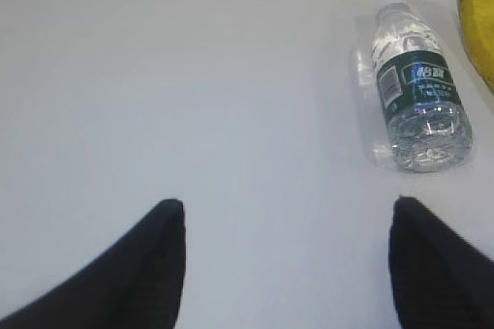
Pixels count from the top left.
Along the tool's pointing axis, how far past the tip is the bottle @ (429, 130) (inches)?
8.5 in
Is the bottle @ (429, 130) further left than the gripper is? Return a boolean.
False
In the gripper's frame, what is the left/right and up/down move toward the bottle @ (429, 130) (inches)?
Right 4.2 in and down 2.6 in
